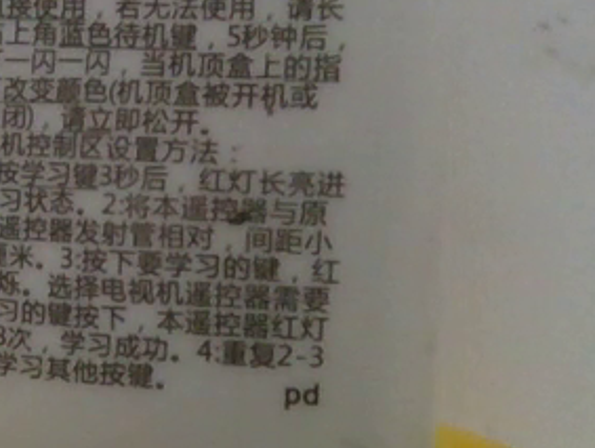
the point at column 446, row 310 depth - 10.2 cm
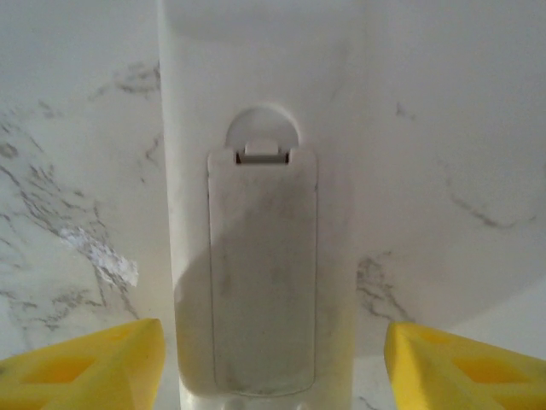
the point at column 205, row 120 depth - 7.5 cm
